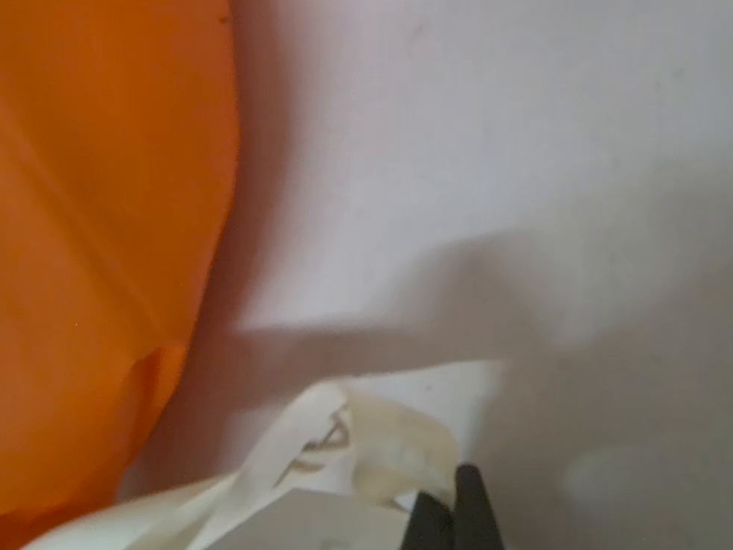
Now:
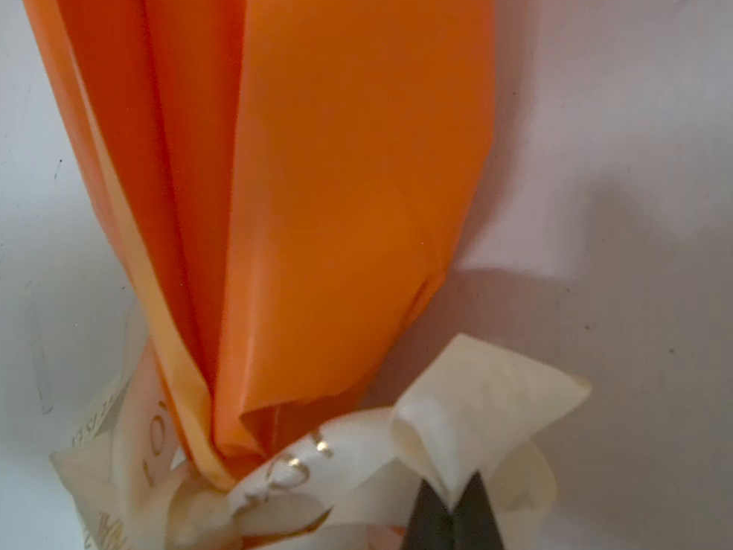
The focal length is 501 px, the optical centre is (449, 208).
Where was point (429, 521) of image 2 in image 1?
on the gripper
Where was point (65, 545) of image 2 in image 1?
out of view
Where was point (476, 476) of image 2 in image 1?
on the gripper
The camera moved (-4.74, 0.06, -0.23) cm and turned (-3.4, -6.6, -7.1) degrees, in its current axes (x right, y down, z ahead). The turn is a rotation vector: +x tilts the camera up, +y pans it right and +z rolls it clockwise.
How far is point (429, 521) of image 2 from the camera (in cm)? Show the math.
In image 1: it moves with the camera, so can't triangulate
Depth ≈ 7.7 cm
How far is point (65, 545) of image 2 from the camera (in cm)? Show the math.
In image 1: out of view, so can't triangulate
Depth ≈ 24.6 cm
